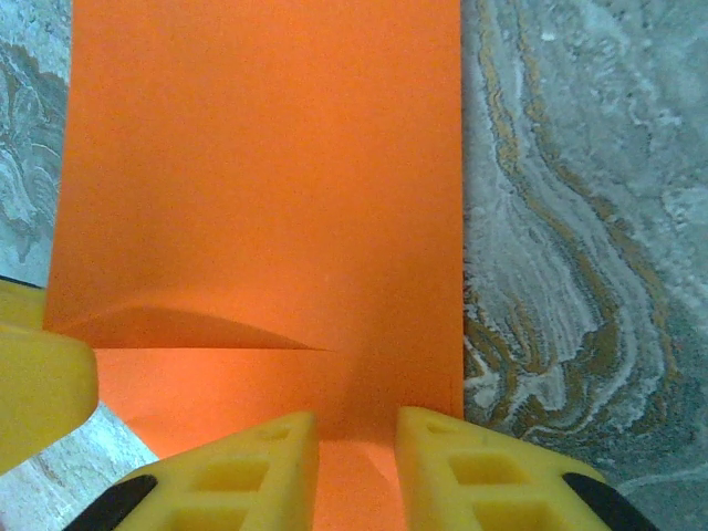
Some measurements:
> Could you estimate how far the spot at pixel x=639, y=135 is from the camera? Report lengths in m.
0.066 m.
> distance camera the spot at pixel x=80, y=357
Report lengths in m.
0.080 m.
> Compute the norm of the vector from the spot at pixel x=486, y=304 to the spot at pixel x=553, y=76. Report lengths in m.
0.041 m.
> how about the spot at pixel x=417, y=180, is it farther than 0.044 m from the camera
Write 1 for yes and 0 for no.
1
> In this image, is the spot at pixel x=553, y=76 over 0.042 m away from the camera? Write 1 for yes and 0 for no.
1
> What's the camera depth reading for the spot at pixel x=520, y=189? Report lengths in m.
0.075 m.
